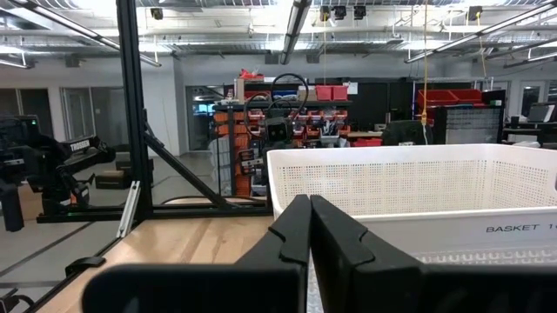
From the camera's viewpoint, the closer of the spot at (477, 126) and the spot at (340, 296) is the spot at (340, 296).
From the camera's viewpoint, the closer of the spot at (40, 70) and the spot at (499, 156) is the spot at (499, 156).
From the camera's viewpoint, the closer of the spot at (26, 87) and the spot at (137, 59) is the spot at (137, 59).
The spot at (40, 70) lies at a distance from the spot at (137, 59) of about 5.3 meters.
The estimated distance from the spot at (274, 44) to the spot at (477, 126) is 3.1 meters.
